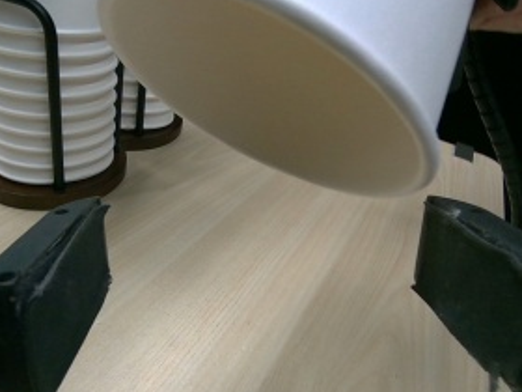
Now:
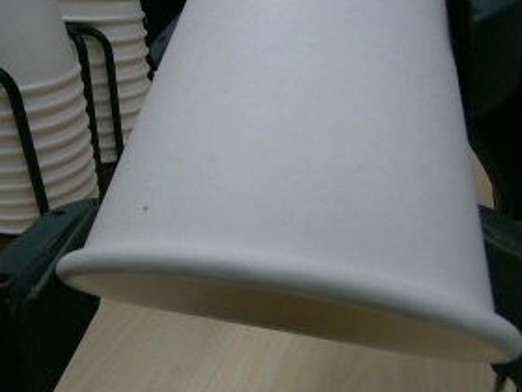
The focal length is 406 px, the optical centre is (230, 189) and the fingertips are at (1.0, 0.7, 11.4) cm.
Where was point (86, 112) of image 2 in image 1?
[115, 74]
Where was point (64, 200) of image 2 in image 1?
[79, 157]
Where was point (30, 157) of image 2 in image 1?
[54, 105]
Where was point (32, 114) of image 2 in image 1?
[64, 61]
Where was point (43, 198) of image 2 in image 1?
[59, 150]
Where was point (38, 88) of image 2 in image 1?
[75, 35]
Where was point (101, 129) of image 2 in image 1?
[125, 109]
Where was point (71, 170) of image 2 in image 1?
[91, 127]
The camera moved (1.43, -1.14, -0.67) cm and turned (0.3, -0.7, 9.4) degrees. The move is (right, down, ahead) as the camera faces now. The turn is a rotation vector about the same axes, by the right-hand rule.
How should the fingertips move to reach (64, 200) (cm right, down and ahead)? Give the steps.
Same point in image 1: (79, 157)
Lens distortion: small
Without the rotation = (79, 157) rotated by (-0.3, 0.7, -9.4) degrees = (82, 184)
Disparity in x = 82 - 64 = 18 px
Pixels from centre = 82 - 230 = -148 px
Depth = (focal length × move right - pixels from centre × move ahead) / disparity = (406 × 1.43 - (-148) × (-0.67)) / 18 = (580.58 - 99.16) / 18 = 481.42 / 18 = 26.7 cm
Right of the camera ≈ -11.1 cm
Down from the camera ≈ 0.8 cm
Offset = (right, down, depth) - fingertips = (-11.1, 0.8, 26.7) - (1.0, 0.7, 11.4) = (-12.1, 0.1, 15.3) cm
Between the fingers? no
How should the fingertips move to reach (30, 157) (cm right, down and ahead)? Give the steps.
Same point in image 1: (54, 105)
Lens distortion: small
Without the rotation = (54, 105) rotated by (-0.3, 0.7, -9.4) degrees = (49, 137)
Disparity in y = 137 - 157 = -20 px
Pixels from centre = 137 - 189 = -52 px
Depth = (focal length × move down - pixels from centre × move ahead) / disparity = (406 × (-1.14) - (-52) × (-0.67)) / (-20) = (-462.84 - 34.84) / (-20) = -497.68 / (-20) = 24.9 cm
Right of the camera = (x - centre x) × depth / focal length = (30 - 230) × 24.9 / 406 = -12.3 cm
Down from the camera = (y - centre y) × depth / focal length = (157 - 189) × 24.9 / 406 = -2.0 cm
Offset = (right, down, depth) - fingertips = (-12.3, -2.0, 24.9) - (1.0, 0.7, 11.4) = (-13.3, -2.7, 13.5) cm
Between the fingers? no
